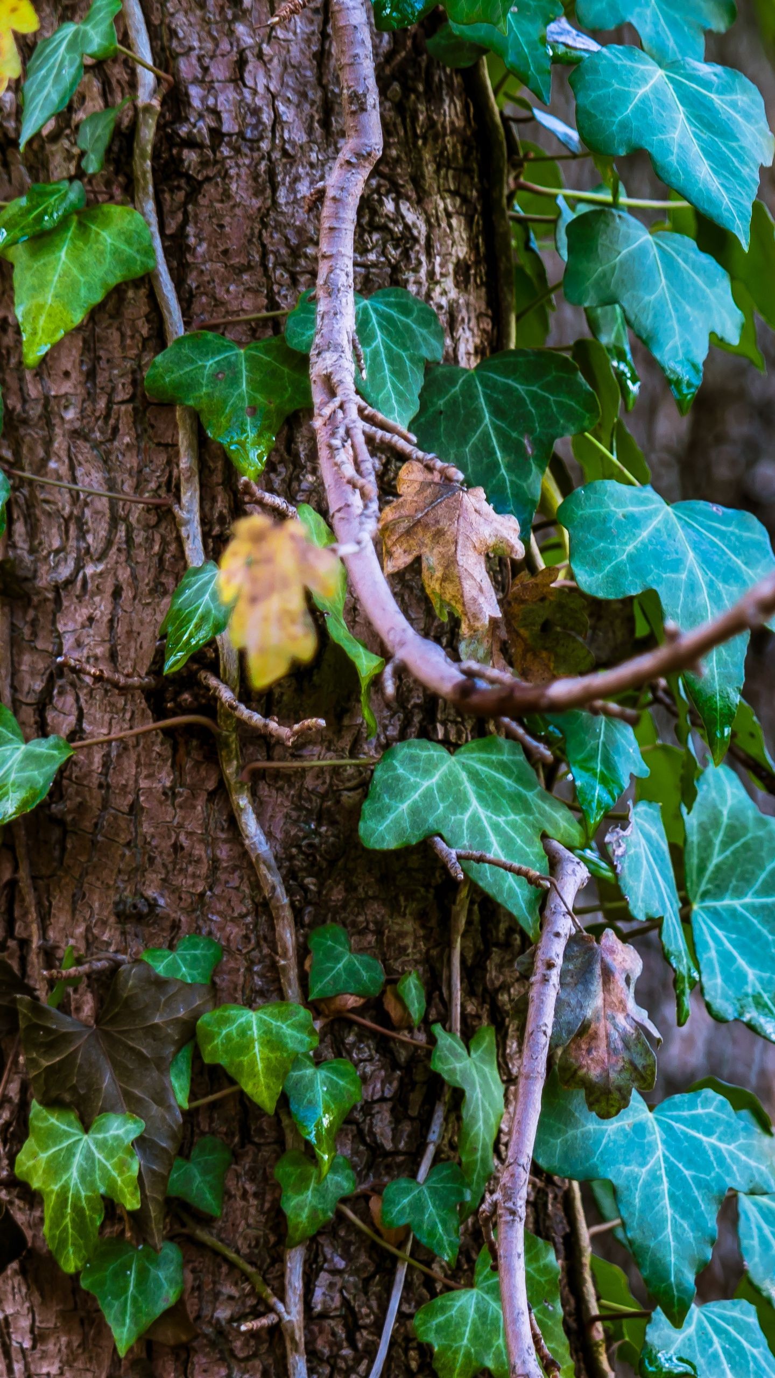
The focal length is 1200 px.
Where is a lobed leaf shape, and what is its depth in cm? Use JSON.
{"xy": [120, 1067], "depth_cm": 39.8}
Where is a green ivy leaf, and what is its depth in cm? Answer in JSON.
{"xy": [337, 616], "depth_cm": 36.8}
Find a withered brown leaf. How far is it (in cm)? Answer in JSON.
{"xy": [449, 543], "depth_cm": 38.4}
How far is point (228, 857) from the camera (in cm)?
42.3
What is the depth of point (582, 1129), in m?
0.423
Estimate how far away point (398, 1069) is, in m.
0.426
